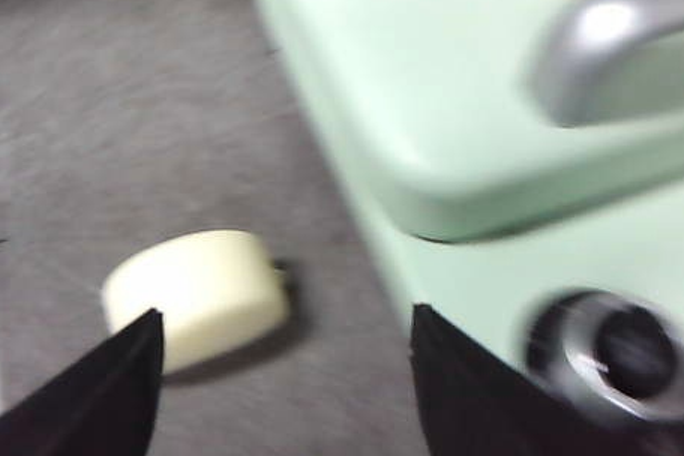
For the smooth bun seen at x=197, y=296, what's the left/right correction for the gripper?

Left: 3.1 cm

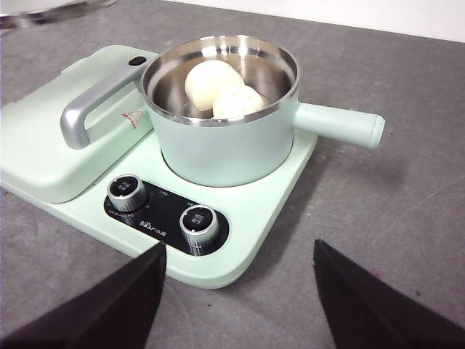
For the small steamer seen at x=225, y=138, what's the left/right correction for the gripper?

Left: 1.2 cm

